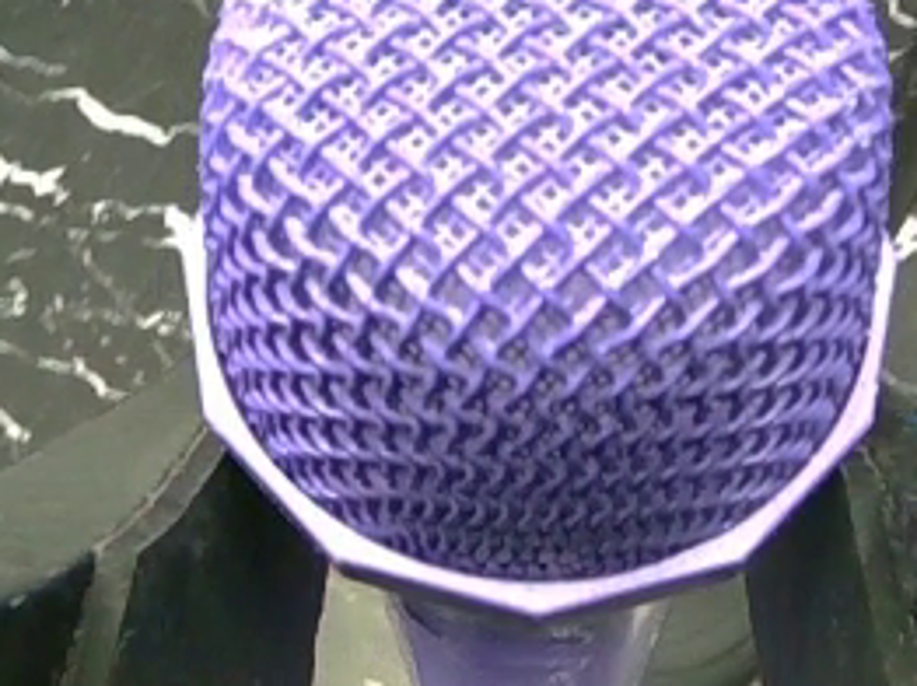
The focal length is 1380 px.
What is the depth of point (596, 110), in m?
0.08
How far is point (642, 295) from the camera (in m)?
0.07
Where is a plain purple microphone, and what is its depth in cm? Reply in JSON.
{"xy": [551, 183], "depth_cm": 7.4}
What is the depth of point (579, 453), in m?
0.08
